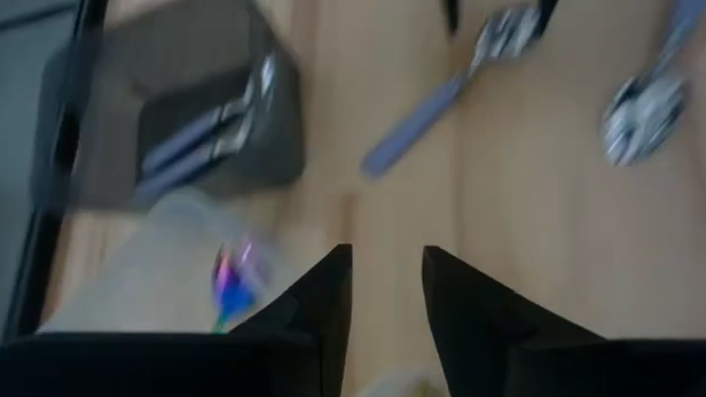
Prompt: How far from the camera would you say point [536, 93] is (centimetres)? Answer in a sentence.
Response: Point [536, 93] sits 24.5 cm from the camera.

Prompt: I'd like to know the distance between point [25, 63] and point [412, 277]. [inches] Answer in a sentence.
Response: The direct distance between point [25, 63] and point [412, 277] works out to 99.4 in.

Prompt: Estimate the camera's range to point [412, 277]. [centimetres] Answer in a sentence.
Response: The range from the camera to point [412, 277] is 24.7 cm.

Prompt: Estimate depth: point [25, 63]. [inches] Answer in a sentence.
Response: The range from the camera to point [25, 63] is 76.0 in.

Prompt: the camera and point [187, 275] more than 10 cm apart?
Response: Yes.

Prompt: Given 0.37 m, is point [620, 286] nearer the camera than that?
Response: Yes.

